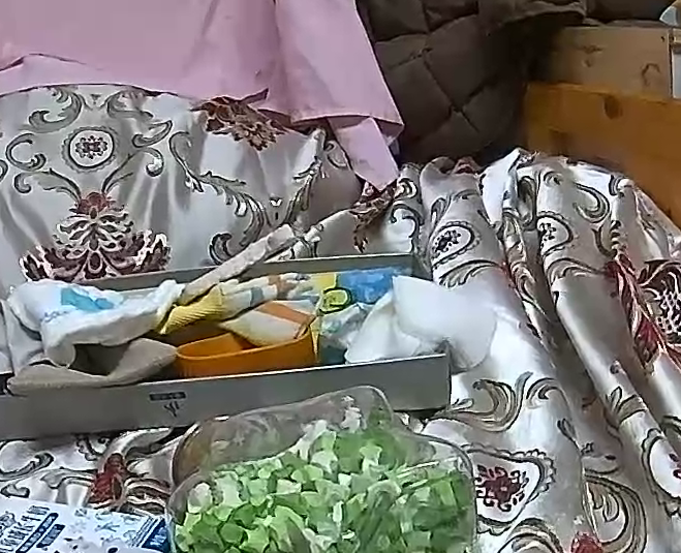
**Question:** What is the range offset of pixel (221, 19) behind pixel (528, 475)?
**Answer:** roughly 78 cm

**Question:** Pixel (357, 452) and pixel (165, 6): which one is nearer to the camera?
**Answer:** pixel (357, 452)

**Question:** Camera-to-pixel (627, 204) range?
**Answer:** roughly 59 cm

